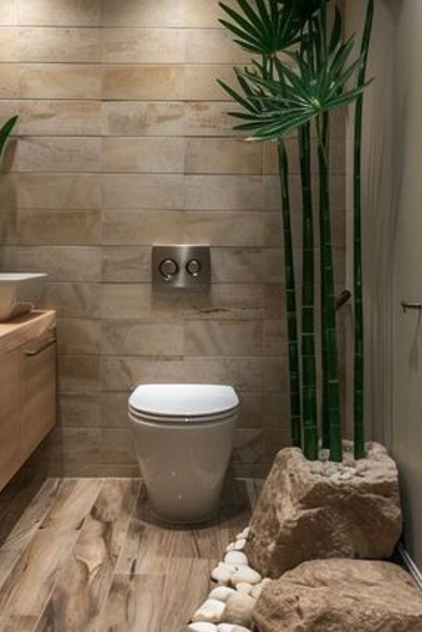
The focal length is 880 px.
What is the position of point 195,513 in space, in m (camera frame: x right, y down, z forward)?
(-0.06, 0.77, 3.38)

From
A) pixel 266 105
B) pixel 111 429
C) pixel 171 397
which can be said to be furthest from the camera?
pixel 111 429

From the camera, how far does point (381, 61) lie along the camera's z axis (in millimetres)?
3136

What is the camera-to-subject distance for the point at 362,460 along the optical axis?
2.79m

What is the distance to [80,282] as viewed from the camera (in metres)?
4.06

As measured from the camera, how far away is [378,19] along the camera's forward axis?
3209mm

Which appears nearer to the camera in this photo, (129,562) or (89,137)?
(129,562)

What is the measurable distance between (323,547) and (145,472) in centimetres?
95

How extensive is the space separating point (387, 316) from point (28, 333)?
1346 millimetres

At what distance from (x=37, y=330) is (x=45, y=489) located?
0.80 metres

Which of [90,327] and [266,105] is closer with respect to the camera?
[266,105]

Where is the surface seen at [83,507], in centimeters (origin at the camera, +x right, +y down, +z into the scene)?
(-53, 80, 362)

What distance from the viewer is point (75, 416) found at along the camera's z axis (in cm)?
407

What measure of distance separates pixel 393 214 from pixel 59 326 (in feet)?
5.75

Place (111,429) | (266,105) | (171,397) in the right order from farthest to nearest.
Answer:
(111,429) > (171,397) > (266,105)

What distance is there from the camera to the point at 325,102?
8.88ft

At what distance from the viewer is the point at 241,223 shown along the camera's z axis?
403 cm

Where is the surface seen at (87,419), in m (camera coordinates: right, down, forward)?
(-0.57, 0.48, 4.07)

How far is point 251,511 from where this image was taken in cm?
360

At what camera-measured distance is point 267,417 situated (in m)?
4.03

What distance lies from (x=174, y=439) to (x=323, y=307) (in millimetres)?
771

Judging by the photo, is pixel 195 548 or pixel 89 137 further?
pixel 89 137

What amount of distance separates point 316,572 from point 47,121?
8.18ft
